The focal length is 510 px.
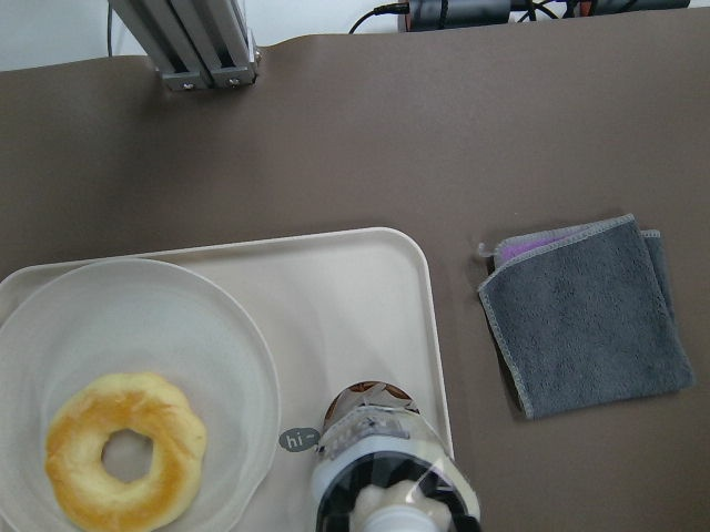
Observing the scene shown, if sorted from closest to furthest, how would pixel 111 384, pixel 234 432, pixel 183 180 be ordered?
pixel 111 384 < pixel 234 432 < pixel 183 180

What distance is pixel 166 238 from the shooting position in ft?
1.221

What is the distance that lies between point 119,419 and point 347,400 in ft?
0.493

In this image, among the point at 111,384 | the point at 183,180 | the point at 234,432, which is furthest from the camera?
the point at 183,180

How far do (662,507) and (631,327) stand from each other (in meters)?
0.128

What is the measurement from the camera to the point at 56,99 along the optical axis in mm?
382

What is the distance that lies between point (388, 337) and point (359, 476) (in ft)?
0.580

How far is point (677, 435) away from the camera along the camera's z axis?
36.6cm

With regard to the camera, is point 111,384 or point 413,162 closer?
point 111,384

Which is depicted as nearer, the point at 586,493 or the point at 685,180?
the point at 586,493

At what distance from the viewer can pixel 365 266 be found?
37.2cm

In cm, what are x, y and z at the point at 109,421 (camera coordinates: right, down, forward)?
(-15.9, 10.2, 33.0)

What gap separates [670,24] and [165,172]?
15.92 inches

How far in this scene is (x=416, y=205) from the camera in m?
0.379

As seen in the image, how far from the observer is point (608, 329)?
0.364 m

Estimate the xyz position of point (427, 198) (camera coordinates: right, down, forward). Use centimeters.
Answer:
(5.3, -4.9, 38.0)

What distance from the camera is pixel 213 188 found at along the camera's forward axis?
0.377m

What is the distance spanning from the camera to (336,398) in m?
0.337

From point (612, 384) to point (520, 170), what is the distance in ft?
0.545

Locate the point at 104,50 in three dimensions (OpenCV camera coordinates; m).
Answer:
(-0.243, -0.207, 0.495)

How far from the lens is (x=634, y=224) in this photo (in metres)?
0.369

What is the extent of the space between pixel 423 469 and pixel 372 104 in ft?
0.910
